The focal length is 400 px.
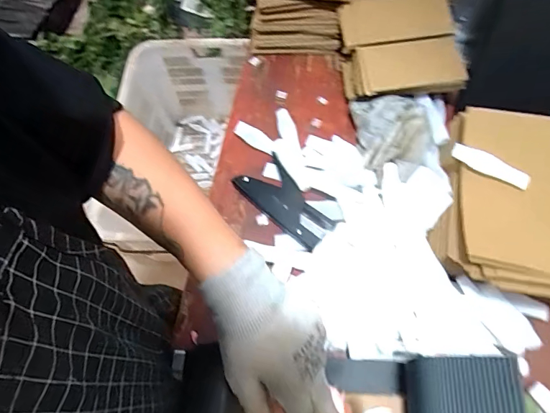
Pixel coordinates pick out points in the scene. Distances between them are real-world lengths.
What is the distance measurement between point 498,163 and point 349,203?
0.608 ft

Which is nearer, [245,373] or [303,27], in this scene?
[245,373]

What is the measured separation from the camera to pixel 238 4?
1.78 meters

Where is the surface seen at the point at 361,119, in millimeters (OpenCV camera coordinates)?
(128, -127, 591)

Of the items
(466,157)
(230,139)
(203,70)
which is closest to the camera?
(466,157)

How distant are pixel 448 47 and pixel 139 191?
0.50m

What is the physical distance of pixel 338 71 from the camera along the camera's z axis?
0.67m

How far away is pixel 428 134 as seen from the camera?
563mm

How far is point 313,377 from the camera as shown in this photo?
30.6cm

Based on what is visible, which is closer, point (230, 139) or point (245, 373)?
point (245, 373)

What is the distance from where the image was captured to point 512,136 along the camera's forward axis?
0.52 m

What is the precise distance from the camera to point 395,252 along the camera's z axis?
0.50 m

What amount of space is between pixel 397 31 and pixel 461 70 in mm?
110

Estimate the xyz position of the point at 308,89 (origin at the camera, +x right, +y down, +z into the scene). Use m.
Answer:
(0.056, -0.192, 0.665)

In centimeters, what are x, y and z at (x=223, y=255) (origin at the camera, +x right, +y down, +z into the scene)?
(-3.9, 3.7, 30.8)

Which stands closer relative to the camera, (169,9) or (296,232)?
(296,232)

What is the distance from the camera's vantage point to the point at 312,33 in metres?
0.66

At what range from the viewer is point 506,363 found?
0.27 meters

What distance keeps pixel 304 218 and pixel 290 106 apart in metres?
0.21

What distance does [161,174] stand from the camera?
1.145 ft

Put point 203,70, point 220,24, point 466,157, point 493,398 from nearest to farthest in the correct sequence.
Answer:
1. point 493,398
2. point 466,157
3. point 203,70
4. point 220,24

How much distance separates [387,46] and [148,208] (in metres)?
0.43

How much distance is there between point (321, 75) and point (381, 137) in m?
0.18
